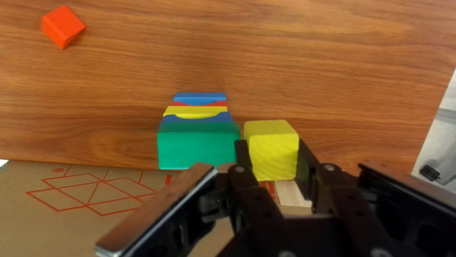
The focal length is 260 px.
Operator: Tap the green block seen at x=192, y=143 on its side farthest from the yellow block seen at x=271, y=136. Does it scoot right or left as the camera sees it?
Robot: right
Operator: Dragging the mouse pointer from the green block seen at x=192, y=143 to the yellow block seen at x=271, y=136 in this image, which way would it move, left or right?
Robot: right
